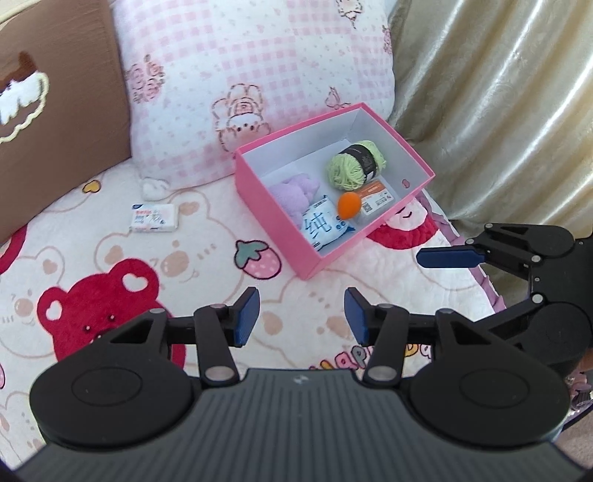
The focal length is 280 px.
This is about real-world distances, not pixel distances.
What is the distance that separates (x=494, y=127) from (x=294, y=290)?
0.661 m

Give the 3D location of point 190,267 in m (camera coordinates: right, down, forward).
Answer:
(-0.169, 0.059, 0.405)

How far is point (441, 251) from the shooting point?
205 mm

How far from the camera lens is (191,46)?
0.346 m

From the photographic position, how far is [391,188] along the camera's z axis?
0.555 metres

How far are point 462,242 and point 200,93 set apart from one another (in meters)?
0.584

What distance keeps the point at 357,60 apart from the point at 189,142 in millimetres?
396

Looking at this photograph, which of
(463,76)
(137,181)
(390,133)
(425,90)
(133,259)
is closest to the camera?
(133,259)

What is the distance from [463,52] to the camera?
0.574m

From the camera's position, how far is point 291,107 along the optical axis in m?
0.489

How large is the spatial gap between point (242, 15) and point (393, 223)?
18.69 inches

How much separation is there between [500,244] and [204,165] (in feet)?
1.417

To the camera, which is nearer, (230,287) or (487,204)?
(230,287)

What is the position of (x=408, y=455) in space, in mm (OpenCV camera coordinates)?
(20, 41, 35)

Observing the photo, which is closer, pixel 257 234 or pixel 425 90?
pixel 257 234

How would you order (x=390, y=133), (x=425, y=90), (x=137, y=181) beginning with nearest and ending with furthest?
(x=137, y=181) < (x=390, y=133) < (x=425, y=90)

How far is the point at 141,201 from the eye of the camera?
0.426 metres

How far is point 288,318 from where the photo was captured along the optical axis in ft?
1.302

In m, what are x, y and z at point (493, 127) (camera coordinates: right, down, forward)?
(0.520, -0.272, 0.575)

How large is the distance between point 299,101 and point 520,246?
45.3cm

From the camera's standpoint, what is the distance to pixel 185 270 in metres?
0.400

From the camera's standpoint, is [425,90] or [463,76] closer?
[463,76]

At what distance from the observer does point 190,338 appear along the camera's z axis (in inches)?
3.50
